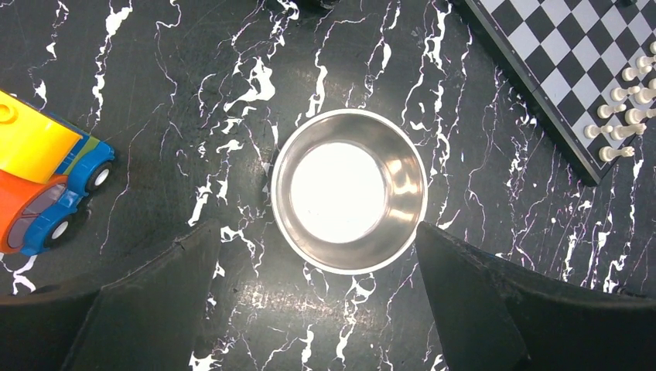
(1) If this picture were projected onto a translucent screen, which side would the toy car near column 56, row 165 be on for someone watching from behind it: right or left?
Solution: right
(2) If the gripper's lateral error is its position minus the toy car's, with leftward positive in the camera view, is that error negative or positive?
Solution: negative
